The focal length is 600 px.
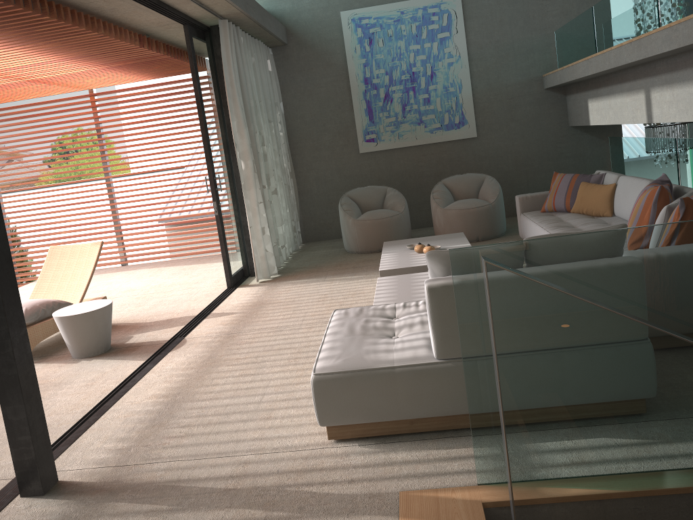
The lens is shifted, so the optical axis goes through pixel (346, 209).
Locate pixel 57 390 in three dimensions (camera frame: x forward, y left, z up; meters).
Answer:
(4.28, 2.07, -1.29)

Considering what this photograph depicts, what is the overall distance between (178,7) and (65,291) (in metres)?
2.96

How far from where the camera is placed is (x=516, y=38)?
847 cm

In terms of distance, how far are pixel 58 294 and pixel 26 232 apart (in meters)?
4.51

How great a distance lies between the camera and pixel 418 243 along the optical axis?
593 centimetres

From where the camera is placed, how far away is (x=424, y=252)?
5.77 m

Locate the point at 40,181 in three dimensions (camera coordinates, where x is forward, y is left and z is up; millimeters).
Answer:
(9453, 4830, 453)

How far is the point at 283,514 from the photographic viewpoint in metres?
2.42

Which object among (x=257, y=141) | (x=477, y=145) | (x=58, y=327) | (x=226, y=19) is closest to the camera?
(x=58, y=327)

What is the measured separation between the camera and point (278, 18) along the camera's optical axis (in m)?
8.74

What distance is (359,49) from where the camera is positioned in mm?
8660

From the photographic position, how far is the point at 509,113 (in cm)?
861

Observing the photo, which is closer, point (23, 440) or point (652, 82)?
point (23, 440)

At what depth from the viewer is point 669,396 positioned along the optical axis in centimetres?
231

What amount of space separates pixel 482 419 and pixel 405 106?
6743 millimetres

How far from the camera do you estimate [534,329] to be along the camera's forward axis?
2.32 metres

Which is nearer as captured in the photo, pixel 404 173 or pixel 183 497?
pixel 183 497

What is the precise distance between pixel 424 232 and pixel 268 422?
18.2ft

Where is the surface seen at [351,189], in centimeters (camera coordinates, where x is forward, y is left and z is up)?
(896, -8, 31)

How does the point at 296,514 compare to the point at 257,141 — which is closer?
the point at 296,514

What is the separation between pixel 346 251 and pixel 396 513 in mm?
5641

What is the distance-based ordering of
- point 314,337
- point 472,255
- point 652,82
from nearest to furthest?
point 472,255
point 314,337
point 652,82

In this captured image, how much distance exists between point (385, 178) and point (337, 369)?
6.17 metres
